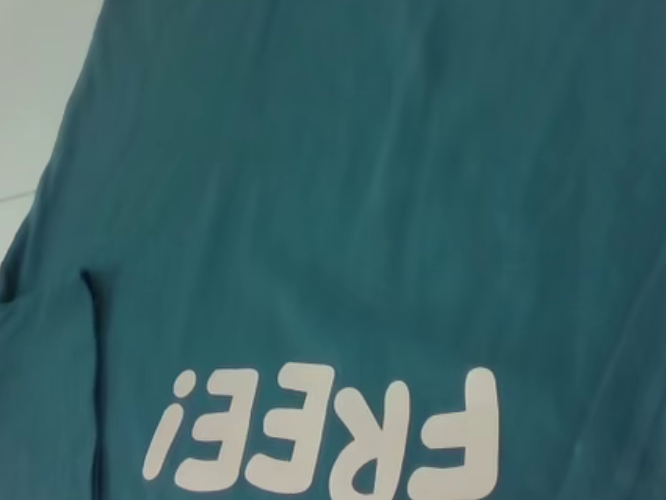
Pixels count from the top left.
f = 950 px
Question: Find the real distance, not the image one, between pixel (654,101) and pixel (419,449).
Answer: about 6.1 inches

Question: is pixel (464,481) closer than 5.8 inches to the camera
Answer: no

Question: Could you estimate how far pixel (652,91) is from the camera?
Answer: about 14.1 inches

